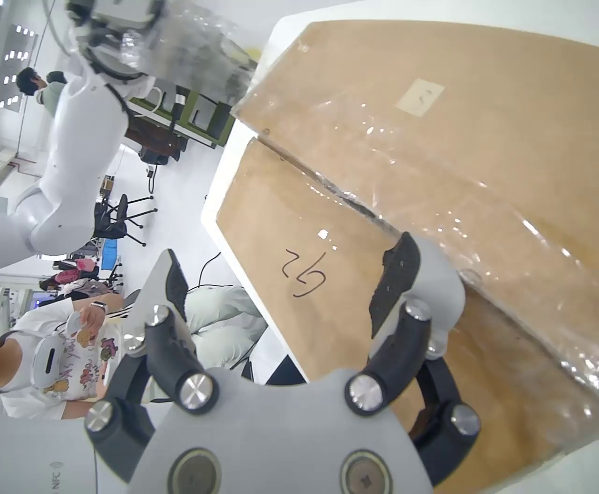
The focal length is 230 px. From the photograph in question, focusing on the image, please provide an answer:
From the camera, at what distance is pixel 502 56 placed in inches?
3.83

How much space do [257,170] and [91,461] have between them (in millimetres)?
378

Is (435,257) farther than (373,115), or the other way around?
(373,115)

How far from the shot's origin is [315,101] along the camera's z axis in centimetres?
17.8

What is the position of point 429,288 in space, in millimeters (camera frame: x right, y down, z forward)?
(49, 18, 76)

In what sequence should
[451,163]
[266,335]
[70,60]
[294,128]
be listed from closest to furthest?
[451,163] → [294,128] → [70,60] → [266,335]

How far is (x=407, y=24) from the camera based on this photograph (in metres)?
0.134

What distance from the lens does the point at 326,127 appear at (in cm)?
16.6

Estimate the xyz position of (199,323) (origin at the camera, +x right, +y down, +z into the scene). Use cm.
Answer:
(-35.9, 33.2, 85.8)

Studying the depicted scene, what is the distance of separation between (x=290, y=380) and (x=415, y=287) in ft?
2.365

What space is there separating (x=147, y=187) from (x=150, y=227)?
0.668 m

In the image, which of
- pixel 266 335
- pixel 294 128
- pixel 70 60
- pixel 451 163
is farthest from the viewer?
pixel 266 335

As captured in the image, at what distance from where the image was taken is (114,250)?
11.951 ft

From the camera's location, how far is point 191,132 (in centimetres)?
158.7

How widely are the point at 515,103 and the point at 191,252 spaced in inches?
88.30

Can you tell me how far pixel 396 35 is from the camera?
0.139 meters

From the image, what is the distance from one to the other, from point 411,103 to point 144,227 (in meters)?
3.739

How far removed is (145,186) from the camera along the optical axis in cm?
324.8

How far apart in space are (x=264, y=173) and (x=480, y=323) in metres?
0.199

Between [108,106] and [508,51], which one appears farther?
[108,106]

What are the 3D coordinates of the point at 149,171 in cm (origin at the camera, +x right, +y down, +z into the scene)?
(-209.2, -98.2, 321.0)

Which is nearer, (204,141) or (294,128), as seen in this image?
(294,128)

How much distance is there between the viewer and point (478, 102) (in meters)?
0.103
